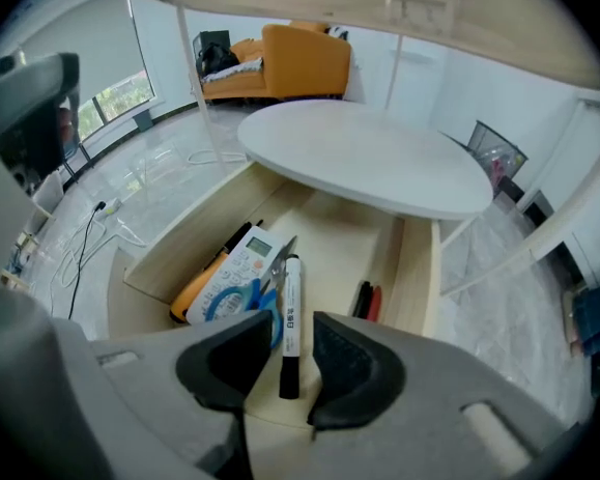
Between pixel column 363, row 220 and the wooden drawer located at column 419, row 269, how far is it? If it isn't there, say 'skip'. 0.129 m.
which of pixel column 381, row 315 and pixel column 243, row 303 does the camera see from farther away Pixel column 381, row 315.
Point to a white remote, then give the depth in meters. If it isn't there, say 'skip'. column 231, row 269, 0.160 m
